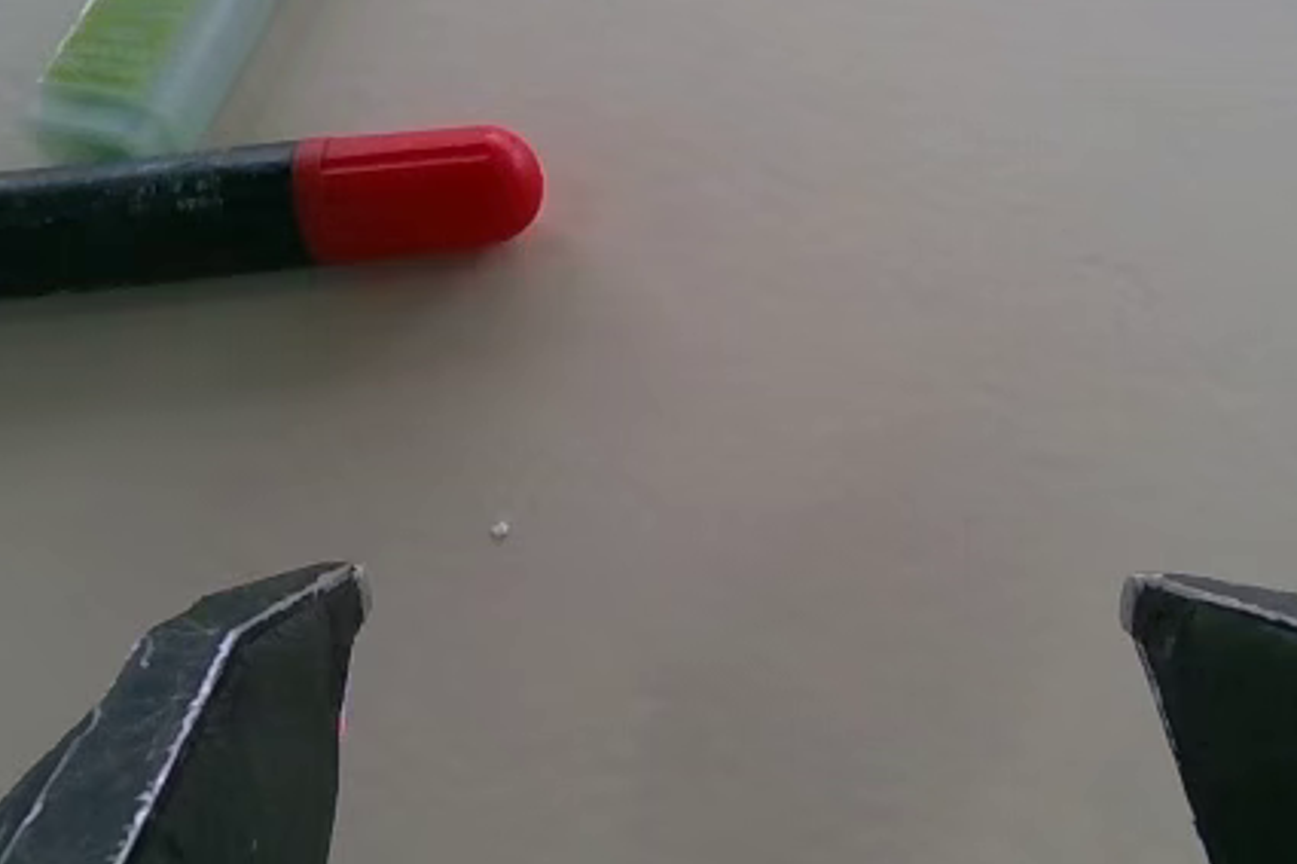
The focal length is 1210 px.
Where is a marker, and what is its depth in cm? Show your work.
Location: (90, 224)
Endpoints: (112, 165), (124, 286)
Size in the image = √((124 − 112)² + (286 − 165)²) = 122 px
Physical size ≈ 1.8 cm
Depth = focal length × physical size / size in the image = 1210 × 1.8 / 122 = 17.9 cm
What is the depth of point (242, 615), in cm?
7.9
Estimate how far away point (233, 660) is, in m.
0.07
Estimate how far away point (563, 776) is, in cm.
14.4
